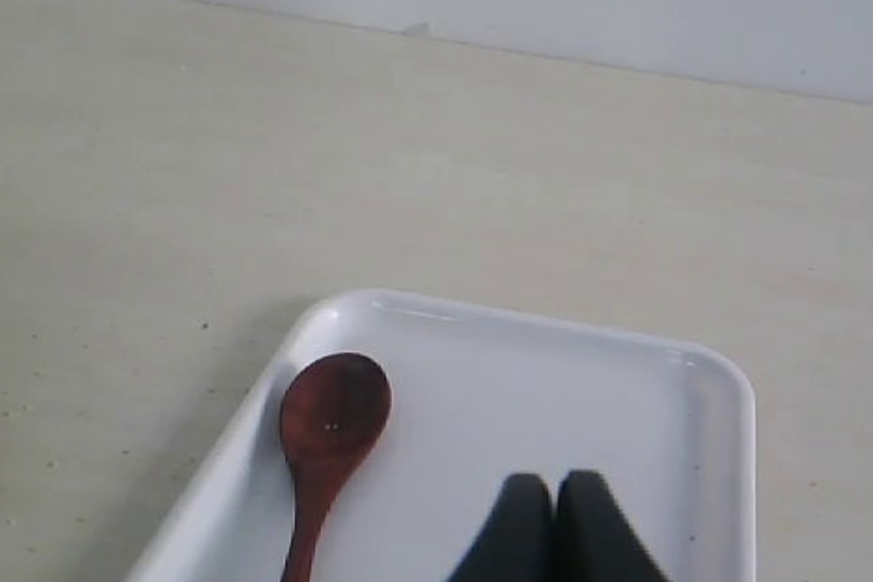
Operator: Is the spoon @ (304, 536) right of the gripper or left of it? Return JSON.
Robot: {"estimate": "left"}
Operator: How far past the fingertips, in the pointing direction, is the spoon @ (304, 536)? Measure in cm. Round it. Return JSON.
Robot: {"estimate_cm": 18}
